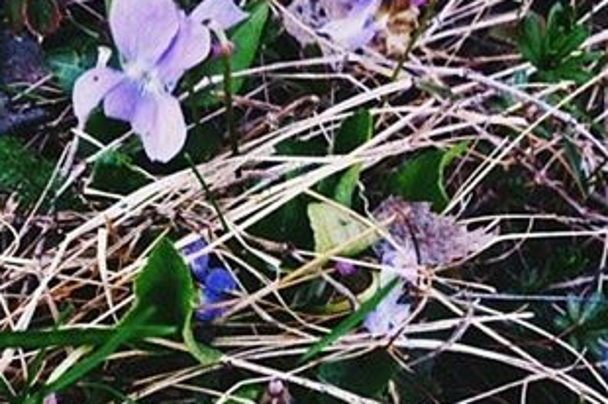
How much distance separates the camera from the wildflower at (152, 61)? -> 12 in
